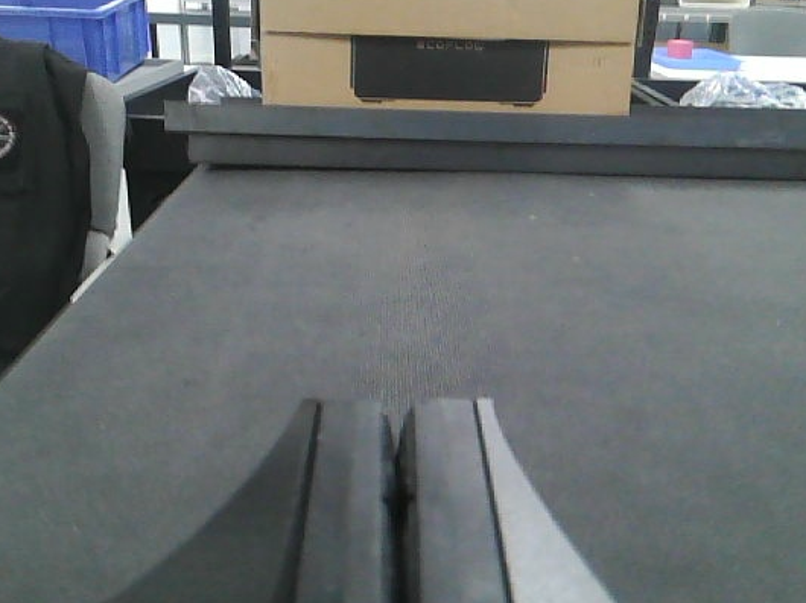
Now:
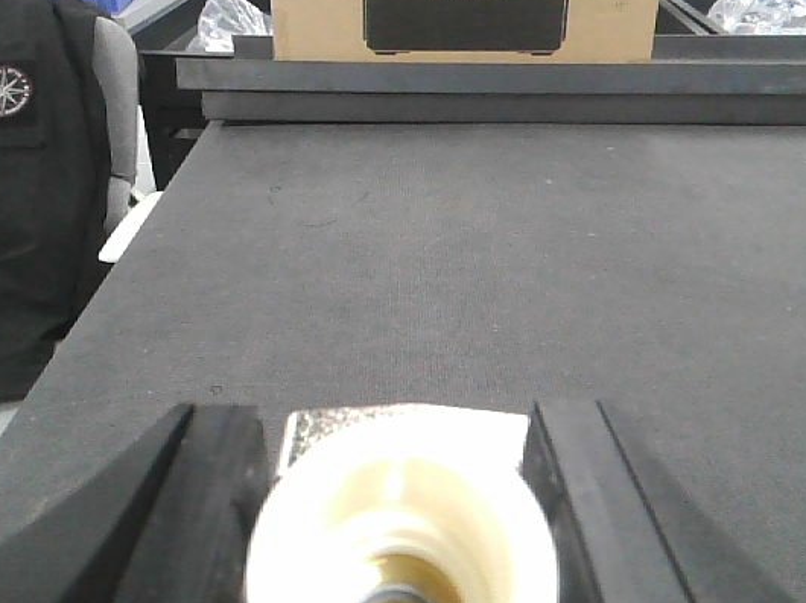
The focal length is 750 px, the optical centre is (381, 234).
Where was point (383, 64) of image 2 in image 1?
[370, 110]
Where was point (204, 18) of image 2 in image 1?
[193, 89]
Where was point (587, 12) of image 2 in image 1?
[566, 67]
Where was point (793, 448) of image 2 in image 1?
[793, 439]
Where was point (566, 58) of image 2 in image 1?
[547, 109]
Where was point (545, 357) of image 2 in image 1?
[533, 359]
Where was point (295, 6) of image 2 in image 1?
[285, 55]
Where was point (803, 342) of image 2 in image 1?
[795, 350]
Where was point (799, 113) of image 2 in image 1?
[773, 167]
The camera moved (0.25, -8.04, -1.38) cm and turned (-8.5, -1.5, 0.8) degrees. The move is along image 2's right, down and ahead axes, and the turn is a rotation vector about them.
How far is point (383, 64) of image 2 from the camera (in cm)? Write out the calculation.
Match in image 1: (370, 110)
Lens distortion: small
With the camera's turn undone = (370, 110) rotated by (8.5, 1.5, -0.8) degrees = (387, -8)
Disparity in y = -8 - 64 = -72 px
Pixels from centre = -8 - 234 = -242 px
Depth = (focal length * move down - pixels from centre * move ahead) / disparity = (750 * (-8.04) - (-242) * (-1.38)) / (-72) = (-6030 - 333.96) / (-72) = -6363.96 / (-72) = 88.4 cm
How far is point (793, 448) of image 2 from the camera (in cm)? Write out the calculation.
Match in image 1: (793, 439)
Lens distortion: small
With the camera's turn undone = (793, 439) rotated by (8.5, 1.5, -0.8) degrees = (809, 320)
Disparity in y = 320 - 448 = -128 px
Pixels from centre = 320 - 234 = 86 px
Depth = (focal length * move down - pixels from centre * move ahead) / disparity = (750 * (-8.04) - 86 * (-1.38)) / (-128) = (-6030 - (-118.68)) / (-128) = -5911.32 / (-128) = 46.2 cm
